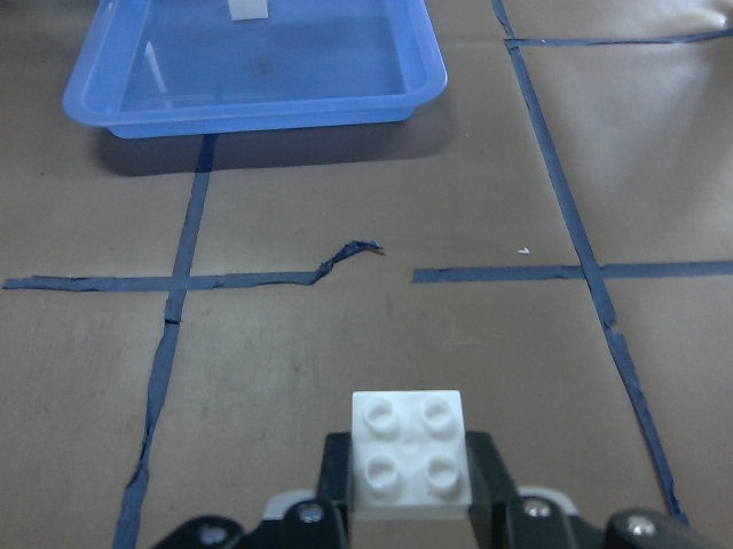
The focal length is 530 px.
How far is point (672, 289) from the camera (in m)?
0.30
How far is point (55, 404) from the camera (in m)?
0.26
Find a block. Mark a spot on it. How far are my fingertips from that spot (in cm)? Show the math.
Where the fingertips would meet: pixel (408, 466), depth ~ 16.0 cm
Block: pixel (408, 434), depth ~ 15.0 cm
Forward = object depth - fingertip depth = 15.0 - 16.0 = -1.0 cm
Right of the fingertips ~ -0.1 cm
Down from the fingertips ~ -1.3 cm
Total distance = sqrt(forward**2 + right**2 + down**2) = sqrt((-1.0)**2 + (-0.1)**2 + (-1.3)**2) = 1.6 cm
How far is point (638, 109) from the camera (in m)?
0.40
